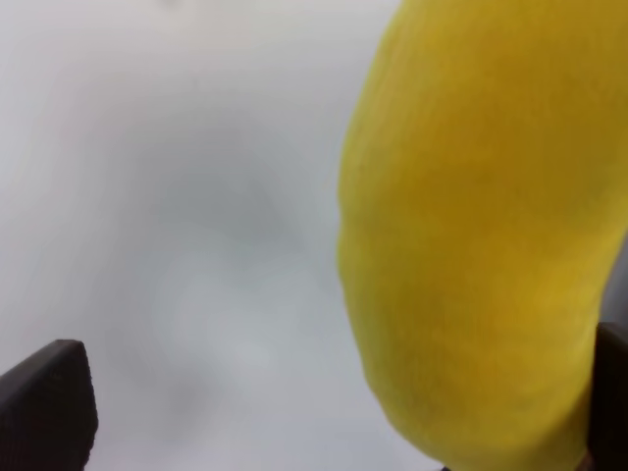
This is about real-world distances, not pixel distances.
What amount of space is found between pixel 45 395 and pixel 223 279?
0.221 meters

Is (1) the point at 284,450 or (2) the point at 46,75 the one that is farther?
(1) the point at 284,450

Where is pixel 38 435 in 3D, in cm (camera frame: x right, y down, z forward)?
(-4.6, 3.3, 10.0)

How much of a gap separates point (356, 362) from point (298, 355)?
0.034 meters

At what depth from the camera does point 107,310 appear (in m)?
0.318

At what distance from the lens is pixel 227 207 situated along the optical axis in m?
0.315

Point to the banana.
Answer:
(482,244)

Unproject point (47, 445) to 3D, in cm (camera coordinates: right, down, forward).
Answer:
(-4.6, 3.5, 10.2)

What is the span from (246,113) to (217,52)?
0.107 feet

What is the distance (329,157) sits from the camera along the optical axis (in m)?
0.317

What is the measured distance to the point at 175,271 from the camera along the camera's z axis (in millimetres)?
318

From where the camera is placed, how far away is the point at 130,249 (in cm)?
31.3

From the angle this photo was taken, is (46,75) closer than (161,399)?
Yes

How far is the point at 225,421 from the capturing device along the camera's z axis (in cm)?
33.8

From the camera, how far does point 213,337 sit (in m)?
0.328

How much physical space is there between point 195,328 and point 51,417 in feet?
0.733

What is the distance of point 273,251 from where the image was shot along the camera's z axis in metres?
0.323

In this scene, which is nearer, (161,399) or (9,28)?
(9,28)
